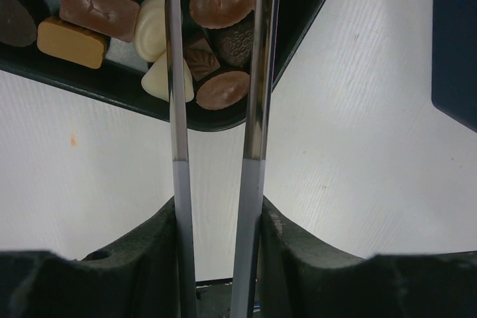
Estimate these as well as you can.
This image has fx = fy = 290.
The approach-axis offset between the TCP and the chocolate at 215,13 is 77 mm.
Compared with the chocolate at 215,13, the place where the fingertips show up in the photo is lower.
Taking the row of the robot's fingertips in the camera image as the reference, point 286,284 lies below it.
